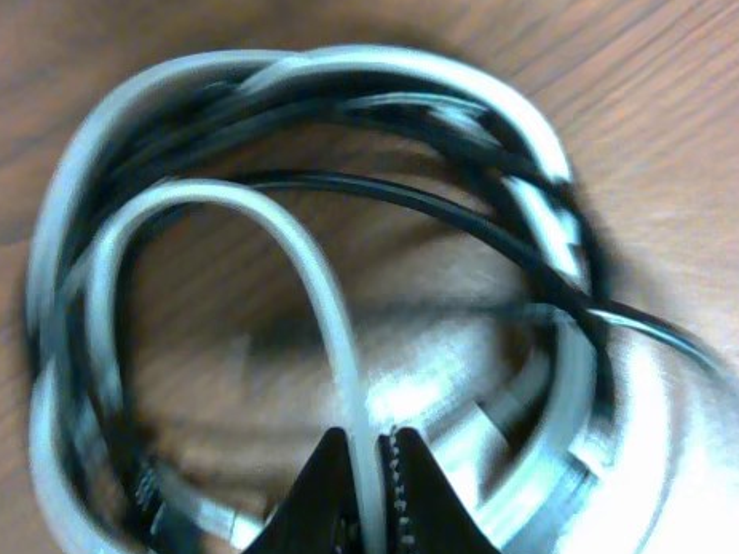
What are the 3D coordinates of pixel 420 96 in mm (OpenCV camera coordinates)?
(11, -37, 107)

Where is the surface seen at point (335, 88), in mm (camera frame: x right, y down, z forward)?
(-7, -39, 107)

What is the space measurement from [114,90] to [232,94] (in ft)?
0.092

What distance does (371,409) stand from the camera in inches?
4.82

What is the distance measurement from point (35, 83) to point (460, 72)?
0.092 meters

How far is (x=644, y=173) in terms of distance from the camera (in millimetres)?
112

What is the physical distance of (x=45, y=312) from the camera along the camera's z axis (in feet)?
0.381

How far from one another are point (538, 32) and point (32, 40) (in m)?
0.108

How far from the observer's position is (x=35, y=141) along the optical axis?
115 mm

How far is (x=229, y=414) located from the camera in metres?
0.125

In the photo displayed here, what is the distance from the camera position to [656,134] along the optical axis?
110 millimetres

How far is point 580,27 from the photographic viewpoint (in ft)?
0.350

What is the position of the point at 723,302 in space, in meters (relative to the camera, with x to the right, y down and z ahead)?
(0.080, 0.006, 0.116)

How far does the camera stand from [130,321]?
0.395ft

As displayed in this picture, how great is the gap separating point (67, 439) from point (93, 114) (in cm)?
7.3

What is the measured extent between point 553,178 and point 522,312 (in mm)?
30

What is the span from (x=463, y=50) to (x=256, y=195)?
5.4 cm

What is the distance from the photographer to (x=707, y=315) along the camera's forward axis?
117mm
